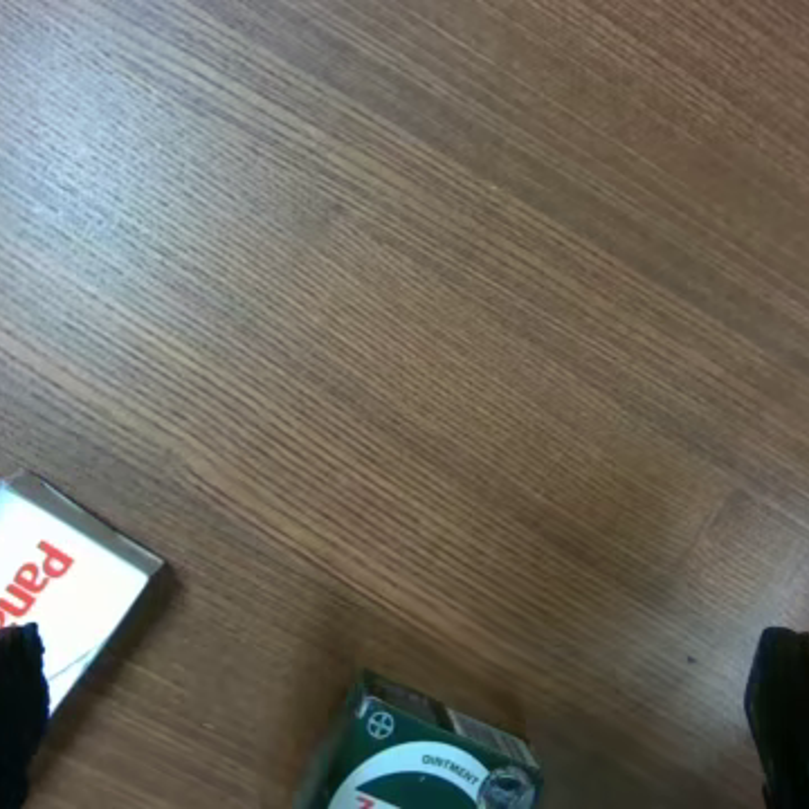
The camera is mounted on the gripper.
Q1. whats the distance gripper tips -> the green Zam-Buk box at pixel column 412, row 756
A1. roughly 13.5 cm

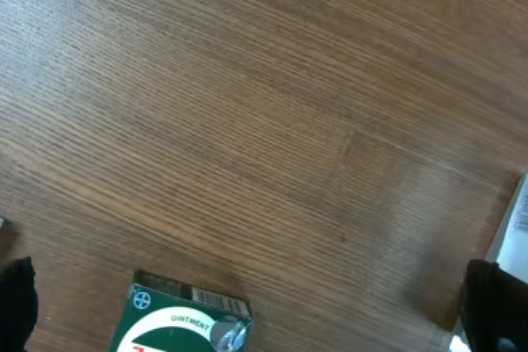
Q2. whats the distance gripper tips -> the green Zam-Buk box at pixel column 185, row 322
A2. roughly 13.3 cm

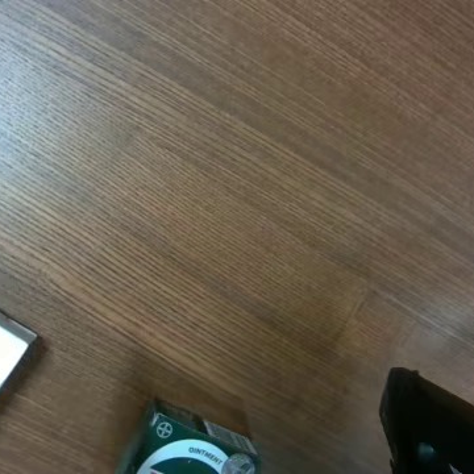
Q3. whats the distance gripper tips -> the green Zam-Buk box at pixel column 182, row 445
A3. roughly 13.6 cm

